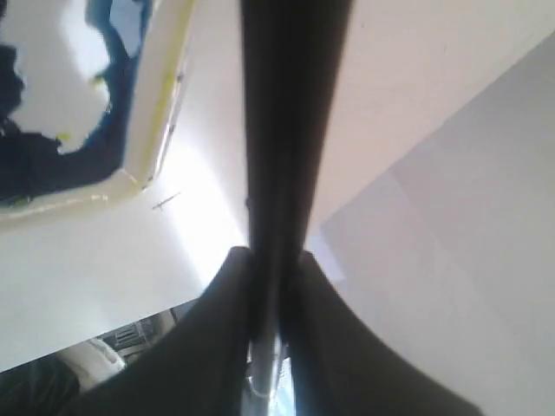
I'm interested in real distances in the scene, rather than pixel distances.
| direct distance the spot at (432, 369)–the spot at (101, 331) | 399 millimeters |
| direct distance the spot at (73, 339)–the spot at (42, 217) | 281 millimeters |
| direct distance the spot at (353, 269)–the spot at (88, 44) | 548 millimeters |
